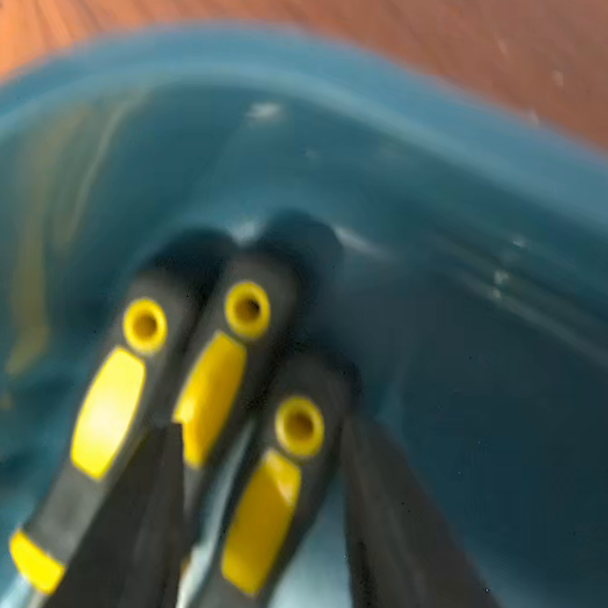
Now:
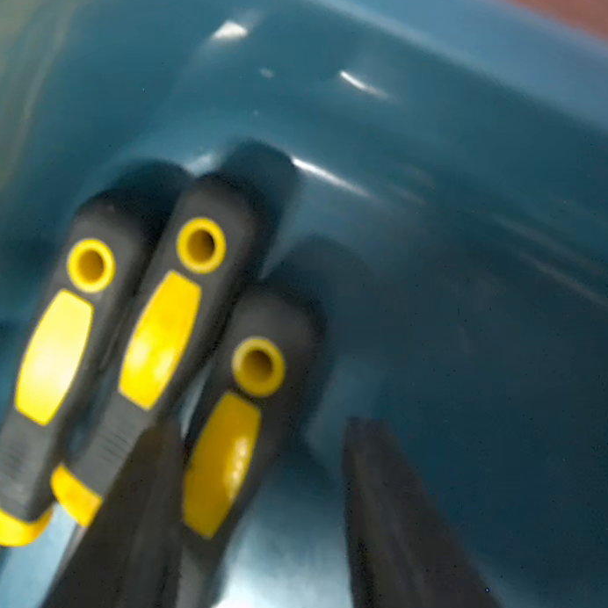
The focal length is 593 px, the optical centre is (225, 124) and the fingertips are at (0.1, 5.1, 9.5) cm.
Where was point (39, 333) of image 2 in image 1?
[94, 389]
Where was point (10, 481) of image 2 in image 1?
[62, 531]
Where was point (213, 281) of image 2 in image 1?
[257, 343]
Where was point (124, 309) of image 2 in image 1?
[174, 367]
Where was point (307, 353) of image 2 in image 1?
[344, 415]
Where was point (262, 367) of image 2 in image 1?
[303, 428]
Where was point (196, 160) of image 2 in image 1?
[241, 227]
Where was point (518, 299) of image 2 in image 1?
[541, 364]
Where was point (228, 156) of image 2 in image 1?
[271, 225]
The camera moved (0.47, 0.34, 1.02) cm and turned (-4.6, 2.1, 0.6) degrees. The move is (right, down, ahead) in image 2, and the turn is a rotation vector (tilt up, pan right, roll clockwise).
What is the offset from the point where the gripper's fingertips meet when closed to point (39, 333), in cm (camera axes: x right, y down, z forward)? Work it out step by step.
Match in image 1: (94, 389)
Lens distortion: small
With the camera's turn undone = (94, 389) rotated by (4.6, -2.1, -0.6) degrees = (78, 337)
Disparity in x = 78 - 39 = 39 px
Pixels from centre = 78 - 225 = -147 px
Depth = (focal length * move right - pixels from centre * move ahead) / disparity = (593 * 0.47 - (-147) * 1.02) / 39 = (278.71 - (-149.94)) / 39 = 428.65 / 39 = 11.0 cm
Right of the camera: about -3.5 cm
Down from the camera: about 3.6 cm
Offset = (right, down, depth) - fingertips = (-3.5, 3.6, 11.0) - (0.1, 5.1, 9.5) = (-3.6, -1.5, 1.5) cm
Between the fingers? no
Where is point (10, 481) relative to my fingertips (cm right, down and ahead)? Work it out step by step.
Match in image 1: (62, 531)
Lens distortion: small
With the camera's turn undone = (62, 531) rotated by (4.6, -2.1, -0.6) degrees = (51, 470)
Disparity in x = 51 - 10 = 41 px
Pixels from centre = 51 - 225 = -174 px
Depth = (focal length * move right - pixels from centre * move ahead) / disparity = (593 * 0.47 - (-174) * 1.02) / 41 = (278.71 - (-177.48)) / 41 = 456.19 / 41 = 11.1 cm
Right of the camera: about -4.1 cm
Down from the camera: about 6.3 cm
Offset = (right, down, depth) - fingertips = (-4.1, 6.3, 11.1) - (0.1, 5.1, 9.5) = (-4.2, 1.2, 1.6) cm
Between the fingers? maybe
